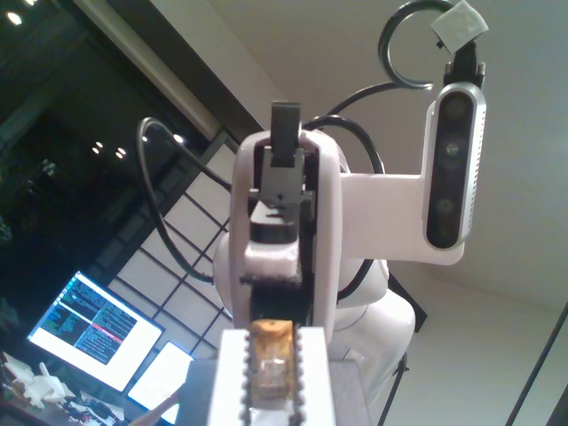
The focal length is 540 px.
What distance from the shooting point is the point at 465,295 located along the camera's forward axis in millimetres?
3156

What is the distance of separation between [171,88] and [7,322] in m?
1.263

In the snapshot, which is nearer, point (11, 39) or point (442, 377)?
point (11, 39)

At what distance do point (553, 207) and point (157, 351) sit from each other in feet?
5.718

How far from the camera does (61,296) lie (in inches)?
80.66

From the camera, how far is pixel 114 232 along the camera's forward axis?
105.68 inches

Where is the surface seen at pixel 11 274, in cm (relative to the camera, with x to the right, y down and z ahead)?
(-125.8, 26.5, 251.5)

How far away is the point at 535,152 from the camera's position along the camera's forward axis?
1.994 metres

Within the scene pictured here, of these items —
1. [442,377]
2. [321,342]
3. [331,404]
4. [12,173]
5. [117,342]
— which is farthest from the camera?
[442,377]

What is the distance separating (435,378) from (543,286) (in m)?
0.739

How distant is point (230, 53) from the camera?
243.7cm

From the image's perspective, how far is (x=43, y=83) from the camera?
2.462 metres

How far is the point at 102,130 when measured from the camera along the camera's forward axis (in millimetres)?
2616

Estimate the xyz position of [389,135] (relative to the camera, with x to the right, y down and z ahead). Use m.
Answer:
(0.468, -0.368, 2.438)

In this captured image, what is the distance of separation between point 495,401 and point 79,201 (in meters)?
2.248

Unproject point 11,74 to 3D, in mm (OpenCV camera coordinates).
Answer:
(-1200, -624, 2398)

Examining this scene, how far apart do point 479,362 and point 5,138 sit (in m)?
2.557

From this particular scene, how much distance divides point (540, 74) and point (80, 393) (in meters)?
2.040

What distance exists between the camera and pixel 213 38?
238.2 centimetres

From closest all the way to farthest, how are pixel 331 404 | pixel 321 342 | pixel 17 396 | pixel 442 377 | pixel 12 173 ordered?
pixel 331 404 < pixel 321 342 < pixel 17 396 < pixel 12 173 < pixel 442 377

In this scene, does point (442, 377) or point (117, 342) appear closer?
point (117, 342)

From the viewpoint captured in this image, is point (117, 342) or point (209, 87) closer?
point (117, 342)

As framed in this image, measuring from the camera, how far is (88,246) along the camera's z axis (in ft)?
8.670
